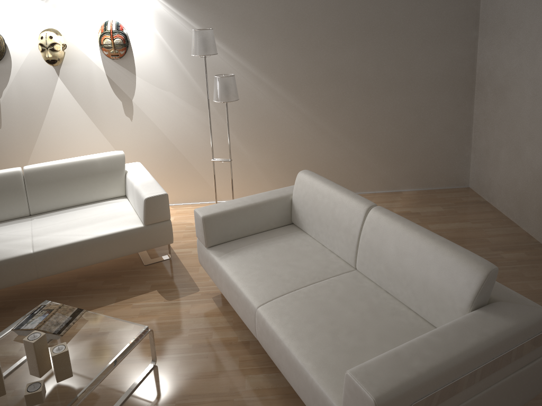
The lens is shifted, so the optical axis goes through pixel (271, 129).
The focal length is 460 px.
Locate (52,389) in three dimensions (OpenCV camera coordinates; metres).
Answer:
(-0.93, 1.11, 1.97)

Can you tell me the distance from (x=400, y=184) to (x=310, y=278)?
238 cm

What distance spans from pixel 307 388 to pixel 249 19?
3.04 meters

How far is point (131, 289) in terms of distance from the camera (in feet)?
10.2

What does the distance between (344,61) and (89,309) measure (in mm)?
2847

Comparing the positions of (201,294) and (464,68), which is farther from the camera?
(464,68)

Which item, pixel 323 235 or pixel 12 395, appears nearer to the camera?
pixel 12 395

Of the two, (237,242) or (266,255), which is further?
(237,242)

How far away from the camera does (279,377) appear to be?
90.9 inches

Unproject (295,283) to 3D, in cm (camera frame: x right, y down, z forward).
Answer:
(13, 80, 240)

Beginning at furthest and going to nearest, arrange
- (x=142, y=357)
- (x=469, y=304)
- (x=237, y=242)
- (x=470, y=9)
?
1. (x=470, y=9)
2. (x=237, y=242)
3. (x=142, y=357)
4. (x=469, y=304)

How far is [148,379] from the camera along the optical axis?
7.65 feet

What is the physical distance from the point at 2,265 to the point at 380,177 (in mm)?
3214

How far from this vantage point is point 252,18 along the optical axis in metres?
4.10

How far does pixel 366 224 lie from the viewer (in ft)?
8.00

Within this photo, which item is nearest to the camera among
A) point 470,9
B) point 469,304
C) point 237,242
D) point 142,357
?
point 469,304

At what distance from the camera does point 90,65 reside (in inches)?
163

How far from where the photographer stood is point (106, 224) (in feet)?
10.5

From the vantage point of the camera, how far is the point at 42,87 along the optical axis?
4154 millimetres

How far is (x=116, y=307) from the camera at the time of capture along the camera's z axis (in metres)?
2.93

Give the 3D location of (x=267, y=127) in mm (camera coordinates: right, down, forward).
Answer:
(-32, -12, 4344)

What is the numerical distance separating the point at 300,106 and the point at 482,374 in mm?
2900

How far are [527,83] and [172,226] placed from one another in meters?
3.09
